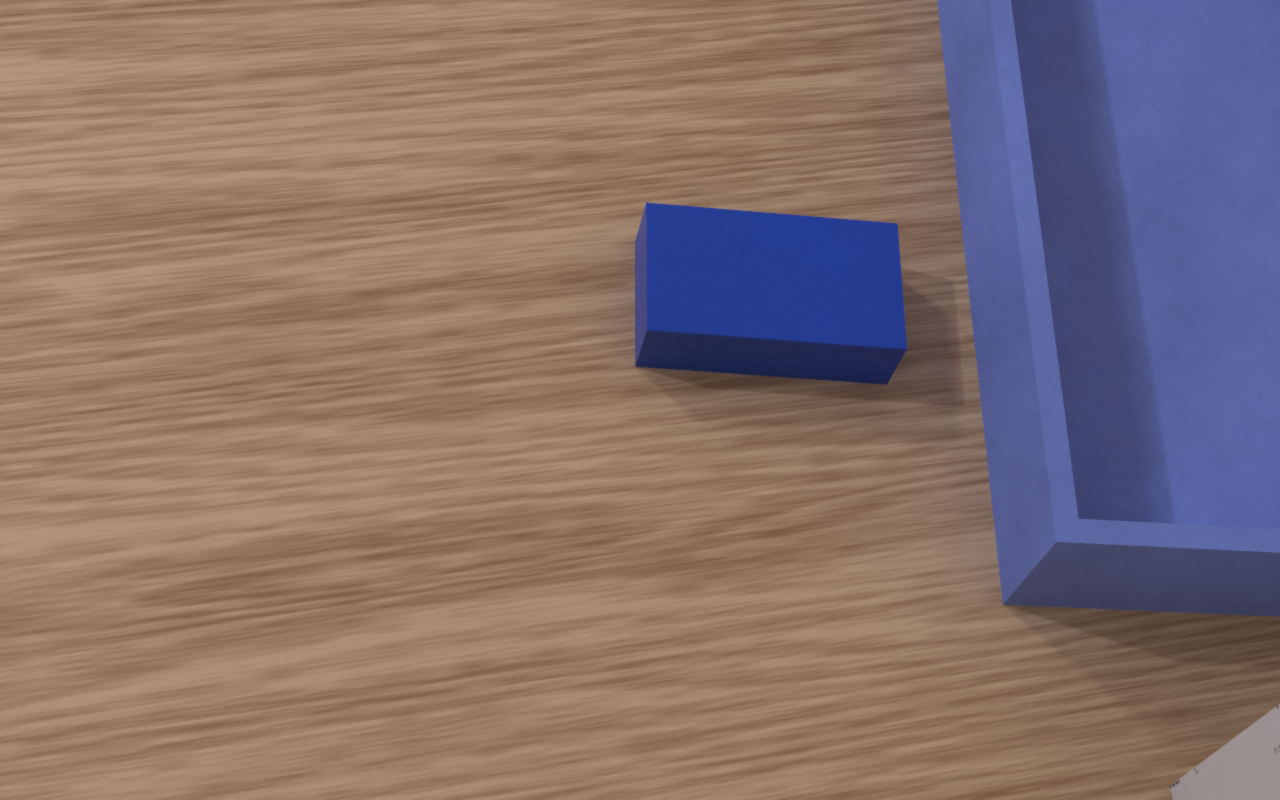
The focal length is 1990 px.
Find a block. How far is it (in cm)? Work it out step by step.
Location: (768, 294)
Endpoints: (635, 284), (903, 303)
Apparent span = √((903 − 635)² + (303 − 284)²) = 269 px
True span ≈ 7.7 cm
Depth = focal length × true span ÷ apparent span = 1990 × 7.7 ÷ 269 = 57.0 cm
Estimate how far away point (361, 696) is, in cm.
51.0
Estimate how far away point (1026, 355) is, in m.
0.542
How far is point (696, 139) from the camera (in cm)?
60.7
